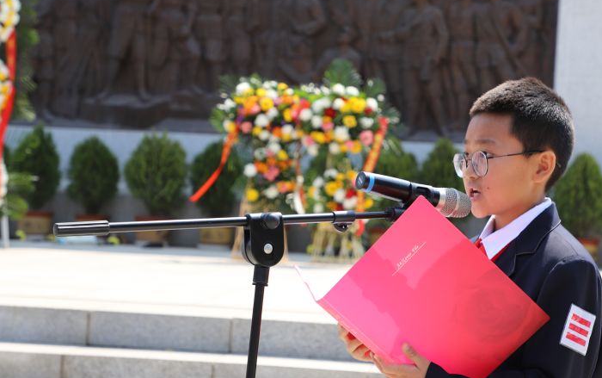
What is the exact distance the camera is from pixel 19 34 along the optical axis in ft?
31.7

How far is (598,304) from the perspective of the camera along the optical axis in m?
1.67

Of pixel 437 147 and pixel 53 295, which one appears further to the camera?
pixel 437 147

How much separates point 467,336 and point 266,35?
10.8m

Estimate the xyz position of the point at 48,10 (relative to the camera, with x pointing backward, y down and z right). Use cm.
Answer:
(-1234, -255, -362)

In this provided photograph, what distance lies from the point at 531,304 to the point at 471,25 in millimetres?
10339

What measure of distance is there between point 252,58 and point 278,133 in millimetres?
4032

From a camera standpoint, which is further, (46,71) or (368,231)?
(46,71)

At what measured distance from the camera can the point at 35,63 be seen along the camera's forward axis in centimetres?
1238

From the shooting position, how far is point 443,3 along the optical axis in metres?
11.7

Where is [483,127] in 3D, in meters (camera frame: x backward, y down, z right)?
(-1.86, -0.13, 0.40)

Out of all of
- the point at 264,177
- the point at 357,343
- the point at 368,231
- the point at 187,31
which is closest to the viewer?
the point at 357,343

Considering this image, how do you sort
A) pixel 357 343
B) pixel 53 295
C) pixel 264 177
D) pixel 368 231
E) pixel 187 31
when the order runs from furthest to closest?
1. pixel 187 31
2. pixel 368 231
3. pixel 264 177
4. pixel 53 295
5. pixel 357 343

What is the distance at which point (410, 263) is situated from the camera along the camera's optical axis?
1.68 metres

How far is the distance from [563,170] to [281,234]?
65 centimetres

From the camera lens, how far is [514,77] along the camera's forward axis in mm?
11545

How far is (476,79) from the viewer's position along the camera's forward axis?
11600mm

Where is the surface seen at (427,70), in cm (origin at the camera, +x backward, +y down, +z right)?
(-1164, -162, 173)

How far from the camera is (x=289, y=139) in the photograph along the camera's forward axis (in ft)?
27.4

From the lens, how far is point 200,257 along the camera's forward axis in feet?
30.2

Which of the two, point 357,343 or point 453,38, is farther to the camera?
point 453,38

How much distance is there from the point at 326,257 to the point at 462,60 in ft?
13.8

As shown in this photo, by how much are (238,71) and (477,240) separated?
1037 cm
